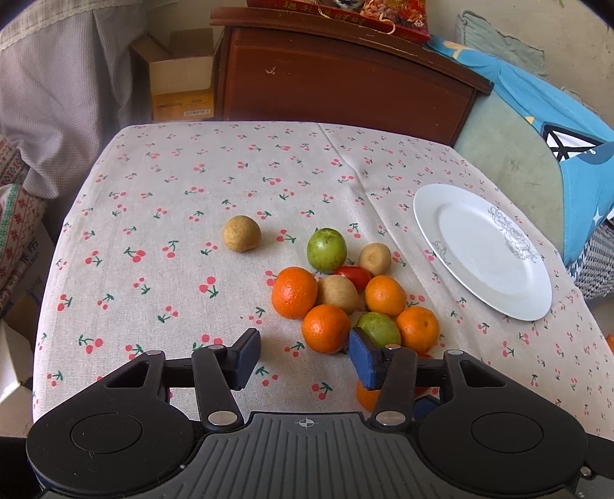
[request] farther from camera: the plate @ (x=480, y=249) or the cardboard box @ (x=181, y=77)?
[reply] the cardboard box
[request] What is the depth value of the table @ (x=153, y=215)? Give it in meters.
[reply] roughly 0.215 meters
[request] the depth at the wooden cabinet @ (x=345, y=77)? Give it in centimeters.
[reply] roughly 36.1 centimeters
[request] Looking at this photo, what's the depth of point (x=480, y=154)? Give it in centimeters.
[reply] roughly 43.9 centimeters
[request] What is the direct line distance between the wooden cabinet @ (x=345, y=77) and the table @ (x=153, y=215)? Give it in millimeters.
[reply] roughly 338 millimeters
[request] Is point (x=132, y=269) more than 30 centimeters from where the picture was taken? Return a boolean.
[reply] false
